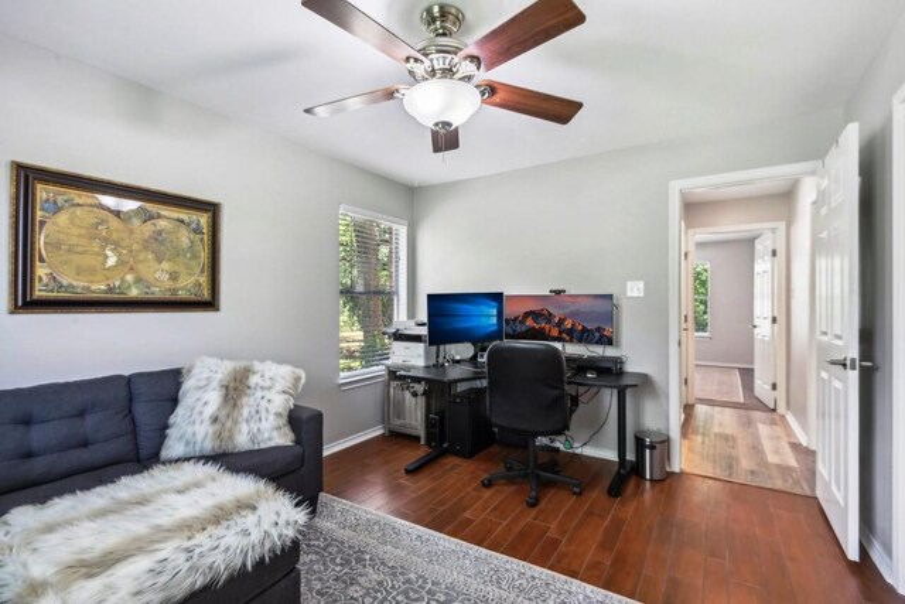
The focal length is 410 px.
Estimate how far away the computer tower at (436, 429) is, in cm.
354.9
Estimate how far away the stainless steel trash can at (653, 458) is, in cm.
295.1
